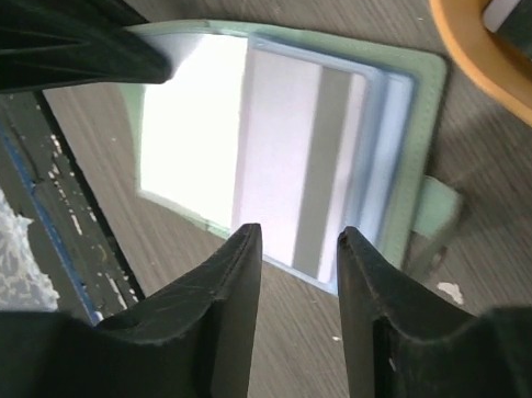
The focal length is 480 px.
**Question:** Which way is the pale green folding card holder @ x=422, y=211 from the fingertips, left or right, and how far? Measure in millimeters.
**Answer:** I'd say 46 millimeters right.

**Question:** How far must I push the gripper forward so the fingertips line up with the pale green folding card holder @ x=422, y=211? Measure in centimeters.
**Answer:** 1.9 centimeters.

